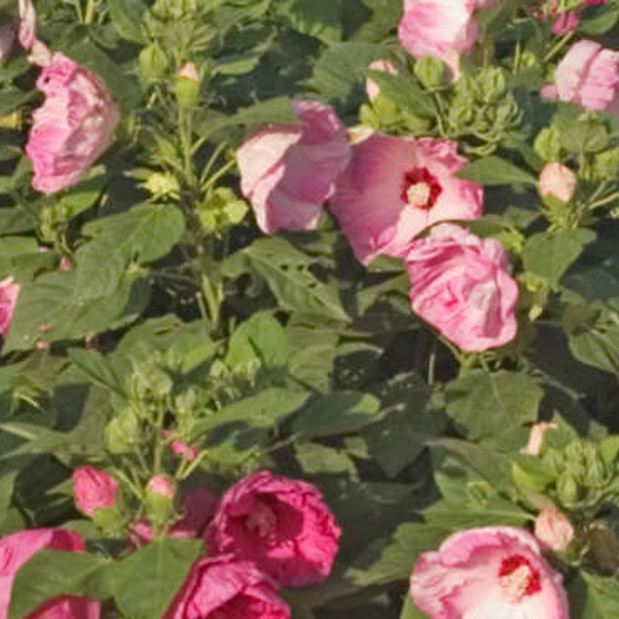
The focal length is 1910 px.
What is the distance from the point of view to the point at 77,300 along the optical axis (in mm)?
2732

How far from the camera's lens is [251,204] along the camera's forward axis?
2823 mm

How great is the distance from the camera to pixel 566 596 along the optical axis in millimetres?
2393

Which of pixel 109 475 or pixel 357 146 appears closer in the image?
pixel 109 475

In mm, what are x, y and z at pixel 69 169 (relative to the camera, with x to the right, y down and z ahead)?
(-344, -200, 2739)

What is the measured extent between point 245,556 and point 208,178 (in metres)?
0.74

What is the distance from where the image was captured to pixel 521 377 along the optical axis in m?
2.90

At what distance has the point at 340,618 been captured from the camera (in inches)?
111

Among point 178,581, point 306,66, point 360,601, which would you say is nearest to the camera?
point 178,581

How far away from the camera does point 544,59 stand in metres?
3.25

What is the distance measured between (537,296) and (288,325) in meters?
0.39

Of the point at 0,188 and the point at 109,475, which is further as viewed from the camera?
the point at 0,188

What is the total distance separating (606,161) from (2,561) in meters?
1.04

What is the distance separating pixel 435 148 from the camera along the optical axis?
287 centimetres

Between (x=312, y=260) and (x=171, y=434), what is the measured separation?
63 centimetres

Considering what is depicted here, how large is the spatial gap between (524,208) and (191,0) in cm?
63

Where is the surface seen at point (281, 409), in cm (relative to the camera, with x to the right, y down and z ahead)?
(-3, 12, 224)

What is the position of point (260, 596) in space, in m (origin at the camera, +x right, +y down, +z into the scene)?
(-0.06, 0.33, 2.22)

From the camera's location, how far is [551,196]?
9.03 ft

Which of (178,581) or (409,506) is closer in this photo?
(178,581)

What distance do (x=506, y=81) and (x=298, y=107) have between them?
36 centimetres

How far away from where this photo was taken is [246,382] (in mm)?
2491

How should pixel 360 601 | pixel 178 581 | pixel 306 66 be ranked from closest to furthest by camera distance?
pixel 178 581, pixel 360 601, pixel 306 66
